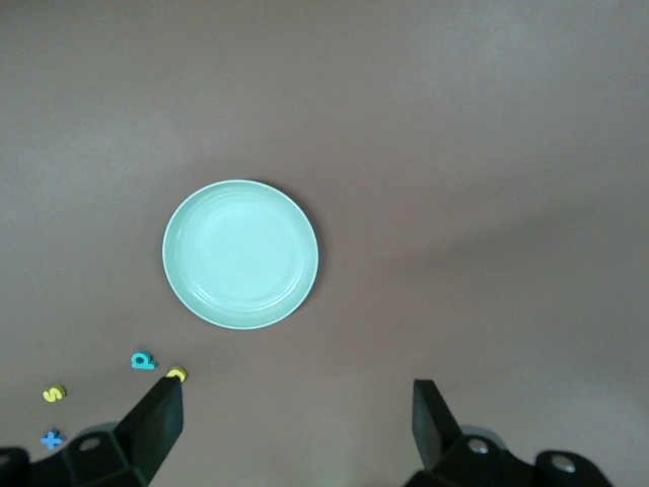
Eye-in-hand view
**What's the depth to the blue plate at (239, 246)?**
522 millimeters

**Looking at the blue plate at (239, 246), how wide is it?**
200 millimeters

